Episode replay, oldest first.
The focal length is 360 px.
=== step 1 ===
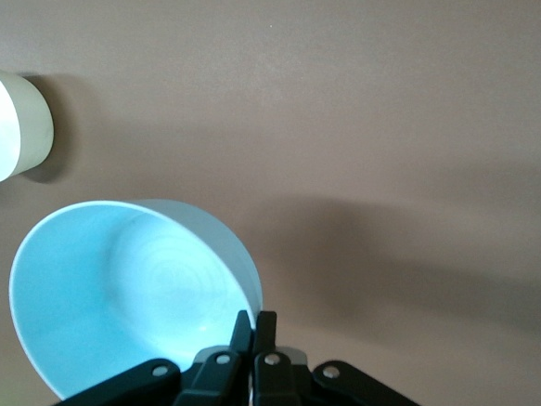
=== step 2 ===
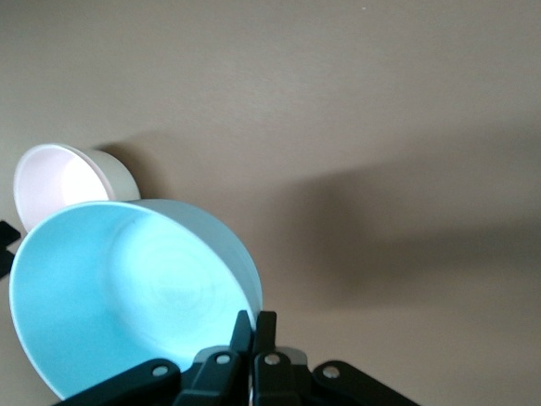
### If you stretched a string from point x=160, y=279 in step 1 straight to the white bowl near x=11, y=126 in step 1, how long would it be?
11.3 inches

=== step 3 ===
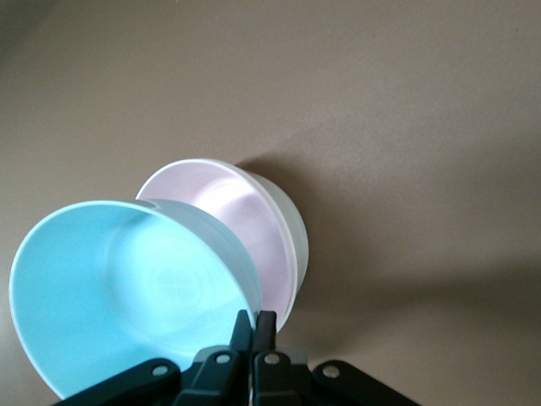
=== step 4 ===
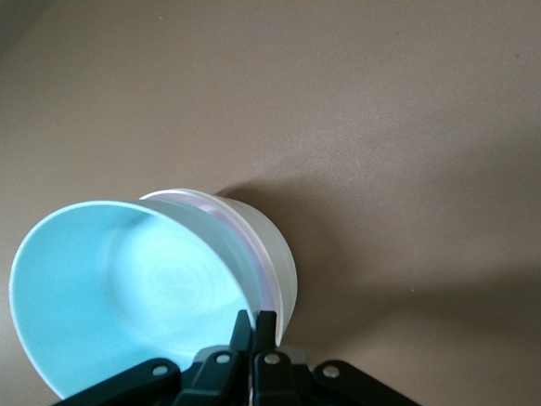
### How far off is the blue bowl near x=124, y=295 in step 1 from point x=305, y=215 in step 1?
6.3 inches

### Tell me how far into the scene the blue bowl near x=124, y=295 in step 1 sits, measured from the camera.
7.8 inches

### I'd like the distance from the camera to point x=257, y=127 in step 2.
12.2 inches

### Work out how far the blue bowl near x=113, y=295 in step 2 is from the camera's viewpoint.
7.7 inches

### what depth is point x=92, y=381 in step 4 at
6.8 inches

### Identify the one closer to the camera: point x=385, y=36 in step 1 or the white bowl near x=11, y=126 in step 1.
Point x=385, y=36 in step 1

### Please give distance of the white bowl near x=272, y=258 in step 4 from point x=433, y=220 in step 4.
3.4 inches

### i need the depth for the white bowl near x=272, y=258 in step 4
7.4 inches

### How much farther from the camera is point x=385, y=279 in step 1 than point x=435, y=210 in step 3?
3.7 inches

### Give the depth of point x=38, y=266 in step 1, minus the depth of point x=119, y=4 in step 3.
-4.9 inches

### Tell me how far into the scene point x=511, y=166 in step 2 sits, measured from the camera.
9.8 inches

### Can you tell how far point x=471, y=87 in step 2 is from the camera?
9.7 inches

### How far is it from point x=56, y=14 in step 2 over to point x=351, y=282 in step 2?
15.0 inches

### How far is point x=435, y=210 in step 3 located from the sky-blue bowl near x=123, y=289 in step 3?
7.0 inches

